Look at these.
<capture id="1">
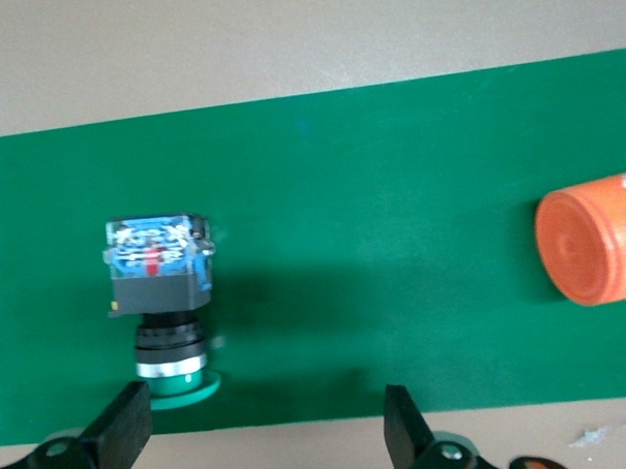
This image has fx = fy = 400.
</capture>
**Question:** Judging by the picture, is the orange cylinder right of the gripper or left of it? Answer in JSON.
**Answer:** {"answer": "right"}

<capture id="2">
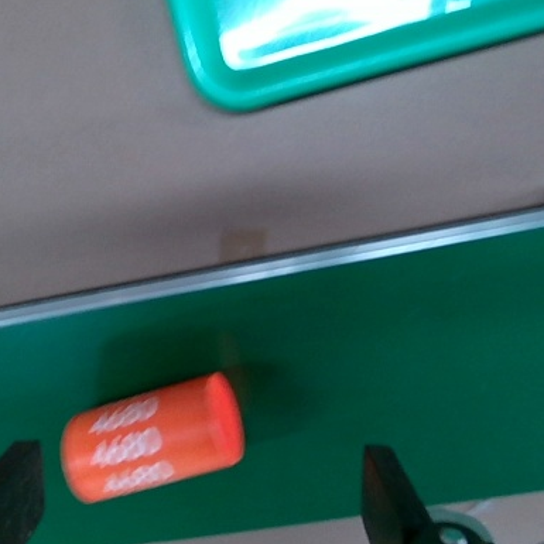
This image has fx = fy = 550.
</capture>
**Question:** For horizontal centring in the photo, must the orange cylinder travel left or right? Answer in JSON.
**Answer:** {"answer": "right"}

